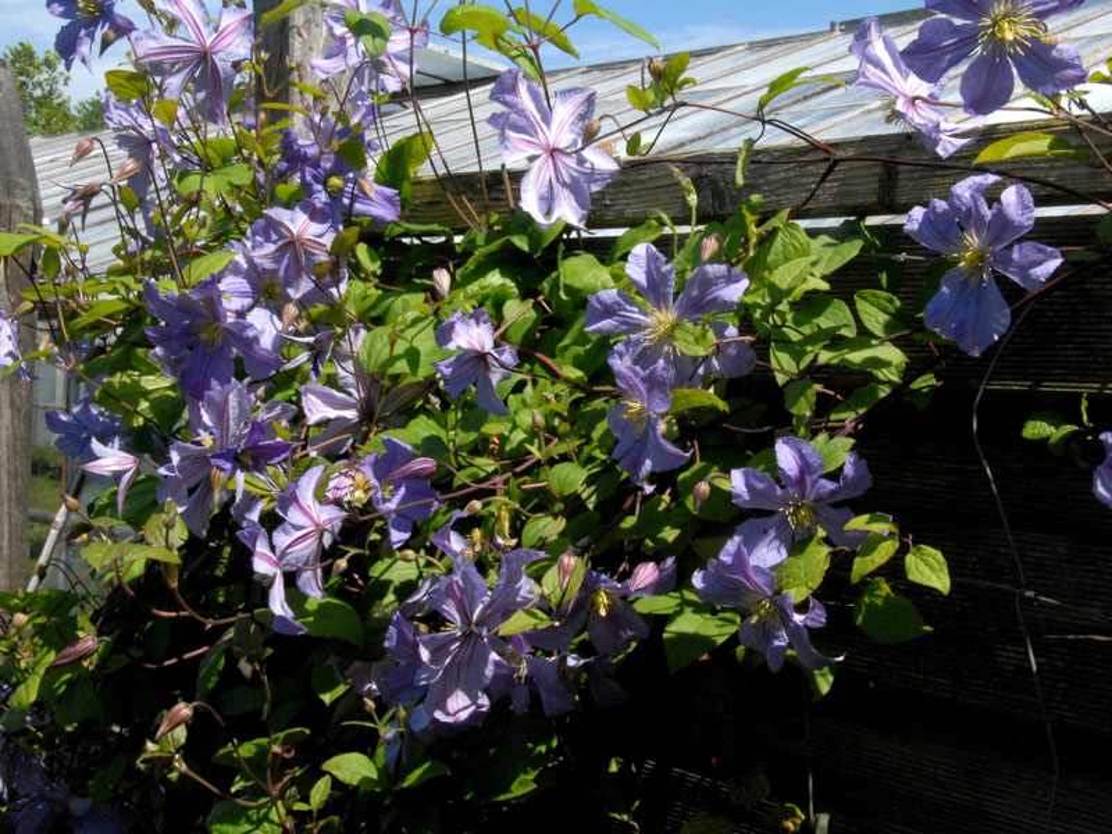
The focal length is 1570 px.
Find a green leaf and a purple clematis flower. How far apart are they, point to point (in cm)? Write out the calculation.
Green leaf: pixel (1032, 149), depth ≈ 101.2 cm
Purple clematis flower: pixel (979, 259), depth ≈ 104.4 cm
Gap across the image ≈ 7.2 cm
Depth gap = 104.4 - 101.2 = 3.2 cm
Straight-line distance = sqrt(gap across the image^2 + depth gap^2) = sqrt(7.2^2 + 3.2^2) = 7.9 cm
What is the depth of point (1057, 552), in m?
1.171
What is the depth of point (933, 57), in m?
0.996
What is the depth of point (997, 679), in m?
1.206
